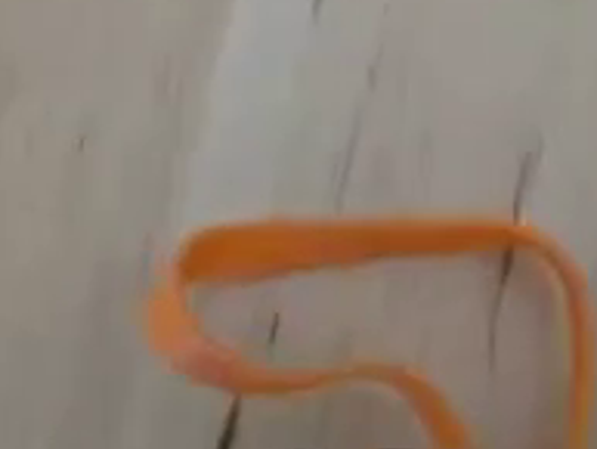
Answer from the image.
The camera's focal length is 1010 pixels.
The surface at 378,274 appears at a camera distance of 12.9 centimetres.
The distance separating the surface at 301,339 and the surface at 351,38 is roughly 4.0 centimetres.
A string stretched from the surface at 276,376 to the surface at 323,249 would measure 1.7 centimetres.
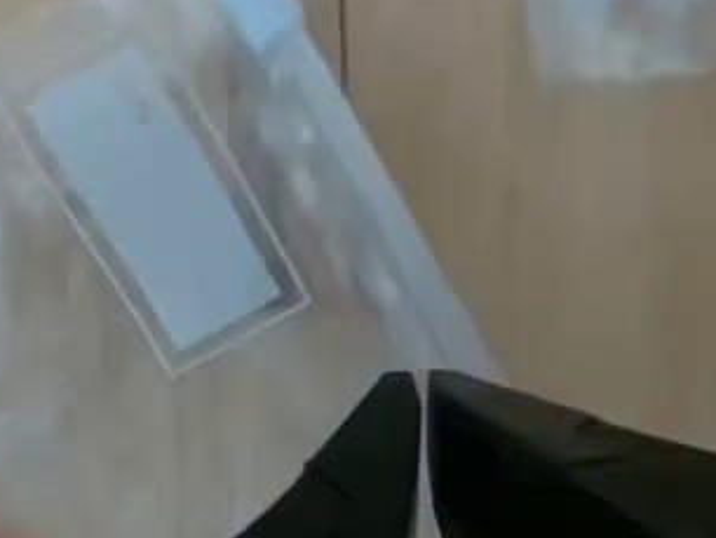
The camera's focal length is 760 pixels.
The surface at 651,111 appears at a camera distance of 11.8 centimetres.
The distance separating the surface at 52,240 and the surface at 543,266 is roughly 8.1 centimetres.
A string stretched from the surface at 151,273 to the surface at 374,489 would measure 7.1 centimetres.
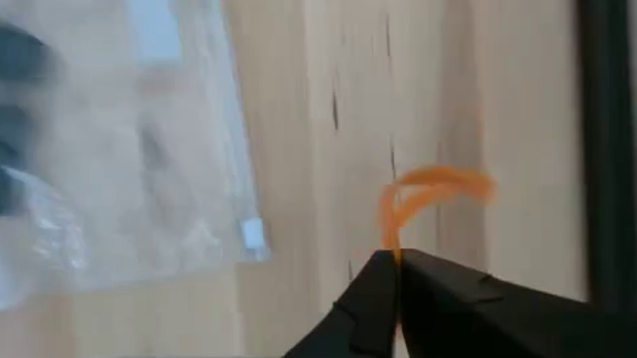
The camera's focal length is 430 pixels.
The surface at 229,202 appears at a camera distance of 22.0 centimetres.
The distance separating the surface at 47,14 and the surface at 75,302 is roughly 14.5 centimetres.
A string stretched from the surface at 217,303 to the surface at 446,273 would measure 16.2 centimetres.
